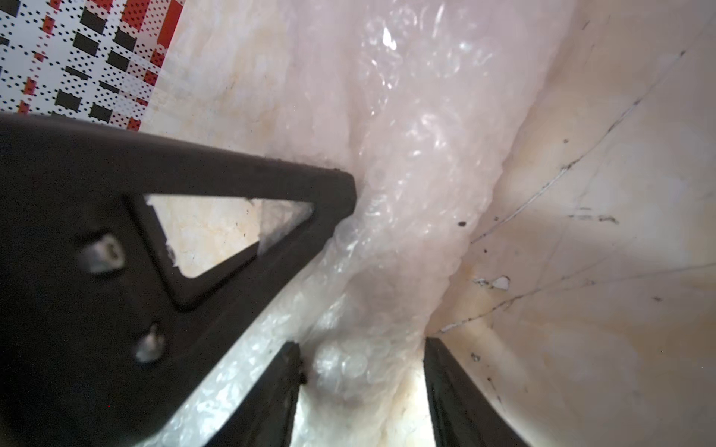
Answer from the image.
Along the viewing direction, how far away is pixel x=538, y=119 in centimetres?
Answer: The camera depth at pixel x=538, y=119 is 11.7 cm.
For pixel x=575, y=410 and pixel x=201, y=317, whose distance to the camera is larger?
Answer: Comparing how far pixel x=575, y=410 and pixel x=201, y=317 are from the camera, the farther is pixel x=575, y=410.
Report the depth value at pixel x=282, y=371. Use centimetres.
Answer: The camera depth at pixel x=282, y=371 is 7.8 cm.
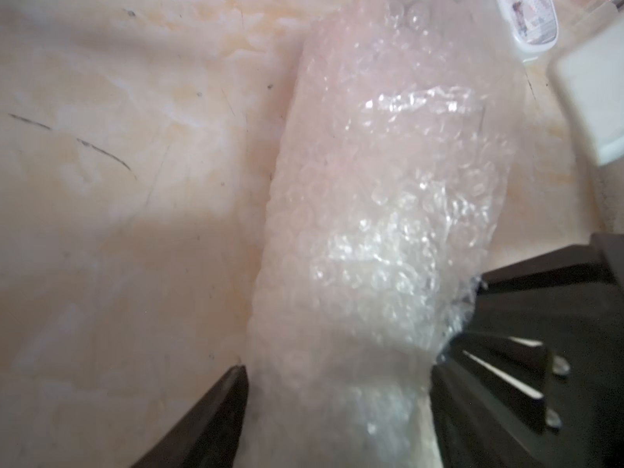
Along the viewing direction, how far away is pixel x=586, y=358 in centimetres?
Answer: The camera depth at pixel x=586, y=358 is 7.4 cm.
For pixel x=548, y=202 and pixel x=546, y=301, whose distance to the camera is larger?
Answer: Comparing how far pixel x=548, y=202 and pixel x=546, y=301 are from the camera, the farther is pixel x=548, y=202.
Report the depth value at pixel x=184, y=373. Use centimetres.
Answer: The camera depth at pixel x=184, y=373 is 12.2 cm.
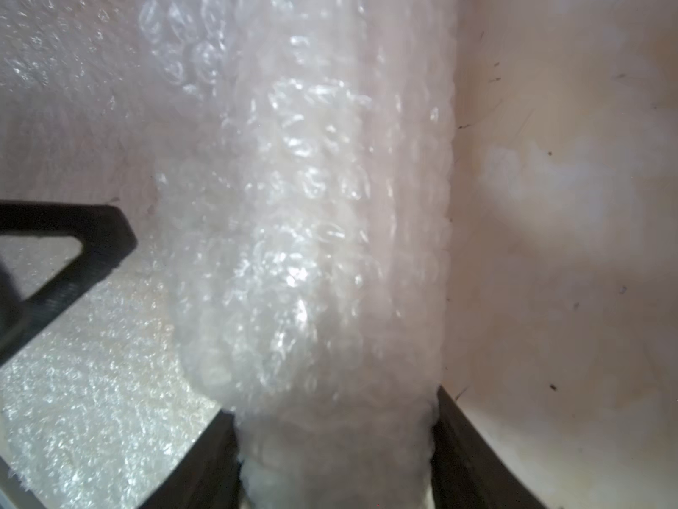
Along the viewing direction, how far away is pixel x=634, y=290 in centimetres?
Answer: The camera depth at pixel x=634, y=290 is 10.1 cm.
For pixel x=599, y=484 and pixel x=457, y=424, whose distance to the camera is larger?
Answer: Comparing how far pixel x=599, y=484 and pixel x=457, y=424 are from the camera, the farther is pixel x=599, y=484.
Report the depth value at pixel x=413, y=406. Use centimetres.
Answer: The camera depth at pixel x=413, y=406 is 6.9 cm.
